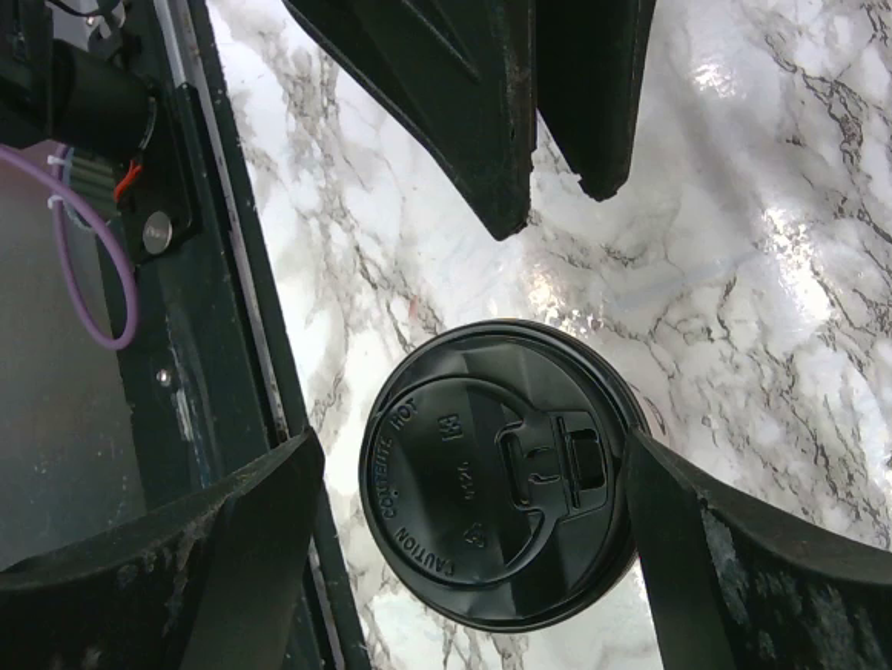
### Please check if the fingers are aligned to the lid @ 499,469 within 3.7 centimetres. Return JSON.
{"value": true}

